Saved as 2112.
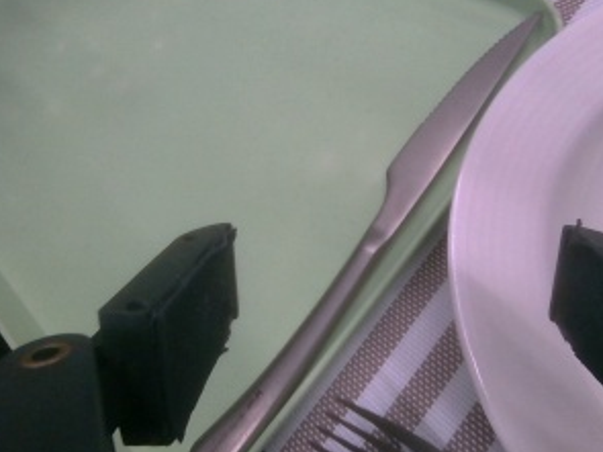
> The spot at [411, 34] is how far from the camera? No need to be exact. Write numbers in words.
Two hundred eleven millimetres
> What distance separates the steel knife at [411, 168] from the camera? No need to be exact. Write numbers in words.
One hundred eighty-two millimetres
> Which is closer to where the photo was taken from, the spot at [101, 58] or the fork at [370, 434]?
The fork at [370, 434]
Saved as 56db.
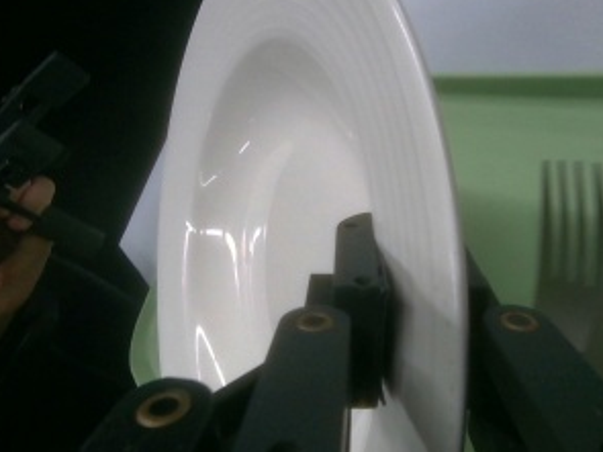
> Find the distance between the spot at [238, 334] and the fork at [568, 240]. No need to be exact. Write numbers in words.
One hundred thirty-four millimetres
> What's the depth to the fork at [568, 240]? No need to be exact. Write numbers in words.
One hundred forty-eight millimetres
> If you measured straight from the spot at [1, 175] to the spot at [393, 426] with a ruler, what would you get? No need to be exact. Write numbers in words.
Two hundred sixty-eight millimetres
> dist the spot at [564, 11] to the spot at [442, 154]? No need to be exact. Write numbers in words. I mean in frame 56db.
One hundred seventy-three millimetres
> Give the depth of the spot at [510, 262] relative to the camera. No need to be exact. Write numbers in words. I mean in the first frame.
One hundred thirty-five millimetres
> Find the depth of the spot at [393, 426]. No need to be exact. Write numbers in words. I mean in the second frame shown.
Seventy-eight millimetres
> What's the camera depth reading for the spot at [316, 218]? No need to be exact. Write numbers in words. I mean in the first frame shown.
One hundred ninety-five millimetres
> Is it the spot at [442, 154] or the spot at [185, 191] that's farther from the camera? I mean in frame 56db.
The spot at [185, 191]
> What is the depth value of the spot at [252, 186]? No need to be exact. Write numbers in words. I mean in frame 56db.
One hundred ninety-seven millimetres
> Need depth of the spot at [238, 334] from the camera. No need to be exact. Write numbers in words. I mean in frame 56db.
One hundred ninety millimetres
